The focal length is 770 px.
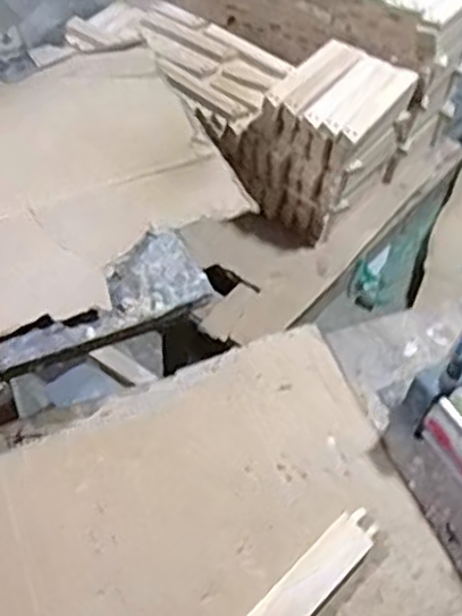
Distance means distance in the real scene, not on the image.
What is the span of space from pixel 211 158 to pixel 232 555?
0.553 meters

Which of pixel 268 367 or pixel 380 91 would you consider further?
pixel 380 91

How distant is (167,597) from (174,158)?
59.0cm

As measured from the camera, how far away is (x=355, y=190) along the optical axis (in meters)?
1.971

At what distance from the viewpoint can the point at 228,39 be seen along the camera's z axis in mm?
2091

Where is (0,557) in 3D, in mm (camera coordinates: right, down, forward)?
(-250, 271, 807)

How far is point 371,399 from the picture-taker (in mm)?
965

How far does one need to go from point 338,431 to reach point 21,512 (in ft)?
1.259

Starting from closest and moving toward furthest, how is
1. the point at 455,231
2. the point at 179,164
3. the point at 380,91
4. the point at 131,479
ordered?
the point at 131,479, the point at 179,164, the point at 380,91, the point at 455,231

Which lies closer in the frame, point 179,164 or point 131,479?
point 131,479

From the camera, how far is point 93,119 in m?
1.115

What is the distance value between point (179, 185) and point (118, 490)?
1.385 feet

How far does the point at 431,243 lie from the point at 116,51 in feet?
3.672

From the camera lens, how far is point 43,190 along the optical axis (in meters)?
1.024

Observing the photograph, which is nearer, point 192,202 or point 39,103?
point 192,202

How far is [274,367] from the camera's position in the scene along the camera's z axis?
97.3cm

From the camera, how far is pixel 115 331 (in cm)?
90.3

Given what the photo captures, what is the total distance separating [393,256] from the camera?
81.26 inches

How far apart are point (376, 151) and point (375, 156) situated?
0.87 inches

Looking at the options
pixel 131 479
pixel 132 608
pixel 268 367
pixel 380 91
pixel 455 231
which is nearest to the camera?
pixel 132 608

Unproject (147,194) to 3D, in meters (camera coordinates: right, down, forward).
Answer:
(-0.113, -0.151, 1.031)

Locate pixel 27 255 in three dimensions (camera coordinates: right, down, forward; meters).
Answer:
(-0.254, -0.066, 0.947)

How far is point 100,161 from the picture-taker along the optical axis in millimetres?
1062
